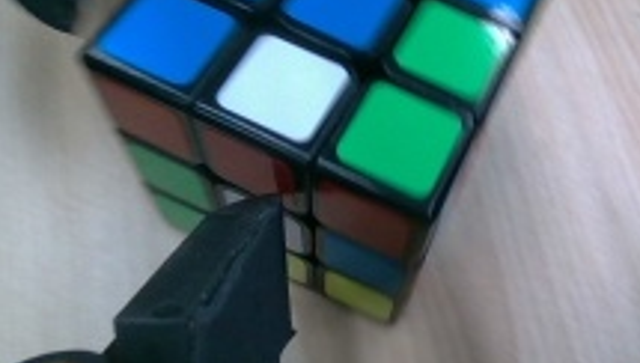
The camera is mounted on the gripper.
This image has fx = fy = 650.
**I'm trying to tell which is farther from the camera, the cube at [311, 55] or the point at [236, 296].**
The cube at [311, 55] is more distant.

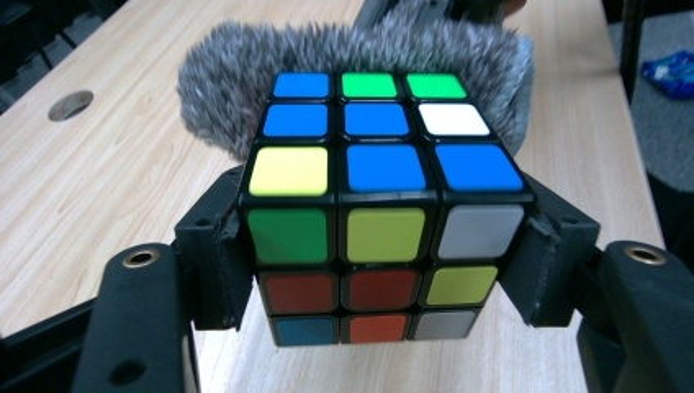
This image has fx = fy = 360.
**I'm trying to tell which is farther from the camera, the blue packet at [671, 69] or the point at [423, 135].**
The blue packet at [671, 69] is more distant.

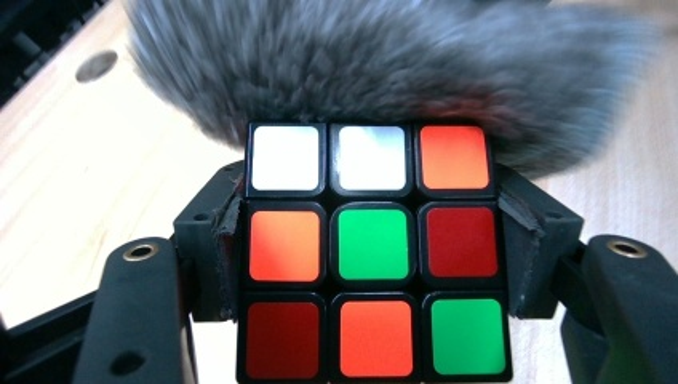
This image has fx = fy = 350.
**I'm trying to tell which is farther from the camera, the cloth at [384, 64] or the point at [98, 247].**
The point at [98, 247] is more distant.

